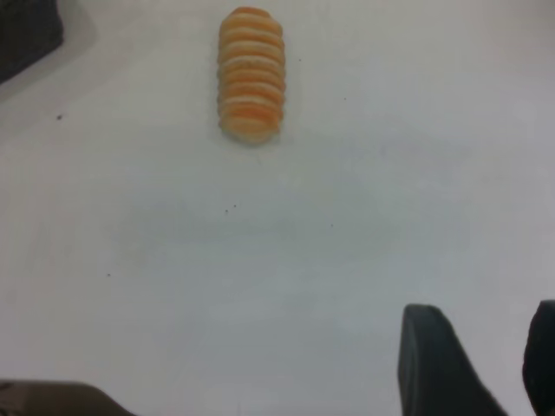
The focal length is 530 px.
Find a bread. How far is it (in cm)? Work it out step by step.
Pixel: (251, 60)
Opposite edges: (218, 74), (284, 76)
Span in pixels = sqrt((284 - 218)^2 + (76 - 74)^2) = 66 px
True span: about 6.2 cm
Distance = focal length * true span / span in pixels = 530 * 6.2 / 66 = 49.8 cm
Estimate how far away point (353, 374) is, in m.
0.41
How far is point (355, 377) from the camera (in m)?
0.41
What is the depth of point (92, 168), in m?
0.49
